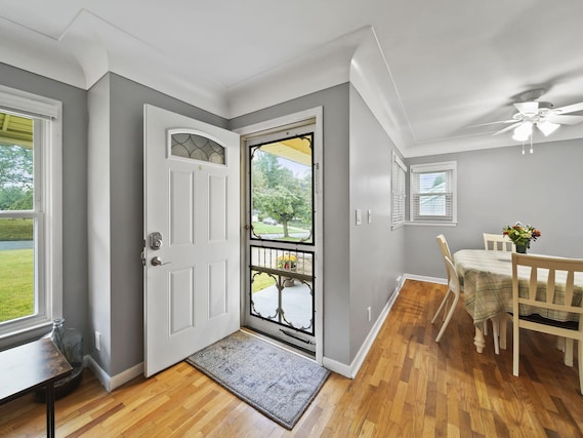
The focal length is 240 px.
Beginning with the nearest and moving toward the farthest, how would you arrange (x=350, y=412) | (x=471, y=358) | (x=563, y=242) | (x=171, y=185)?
(x=350, y=412) → (x=171, y=185) → (x=471, y=358) → (x=563, y=242)

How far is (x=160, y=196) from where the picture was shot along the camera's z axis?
1.81 meters

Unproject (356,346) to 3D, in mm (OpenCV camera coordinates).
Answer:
(520, 1044, 2045)

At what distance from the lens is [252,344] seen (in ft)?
7.45

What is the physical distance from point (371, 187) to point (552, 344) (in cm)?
229

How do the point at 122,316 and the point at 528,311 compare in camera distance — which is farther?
the point at 528,311

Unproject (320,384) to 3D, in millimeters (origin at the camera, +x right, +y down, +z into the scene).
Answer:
(200, 1202, 1798)

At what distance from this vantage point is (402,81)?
2.26 m

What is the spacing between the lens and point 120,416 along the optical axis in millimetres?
1450

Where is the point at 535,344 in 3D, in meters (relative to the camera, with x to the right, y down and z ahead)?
(2.34, 1.21, 2.51)

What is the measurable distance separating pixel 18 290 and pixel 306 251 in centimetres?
219

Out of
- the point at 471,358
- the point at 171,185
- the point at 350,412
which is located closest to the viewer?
the point at 350,412

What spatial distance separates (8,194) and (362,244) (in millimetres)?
2696

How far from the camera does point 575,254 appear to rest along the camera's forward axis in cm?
354

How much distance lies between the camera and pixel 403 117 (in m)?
3.13

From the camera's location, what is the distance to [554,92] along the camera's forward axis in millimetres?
2503

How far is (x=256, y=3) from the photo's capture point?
1349 millimetres

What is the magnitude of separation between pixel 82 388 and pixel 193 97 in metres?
2.45

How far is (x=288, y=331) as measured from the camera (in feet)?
7.79

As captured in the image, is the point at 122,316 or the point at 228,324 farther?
the point at 228,324

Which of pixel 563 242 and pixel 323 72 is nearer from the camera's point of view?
pixel 323 72

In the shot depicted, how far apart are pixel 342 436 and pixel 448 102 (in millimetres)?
3121

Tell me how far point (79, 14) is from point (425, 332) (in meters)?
3.84
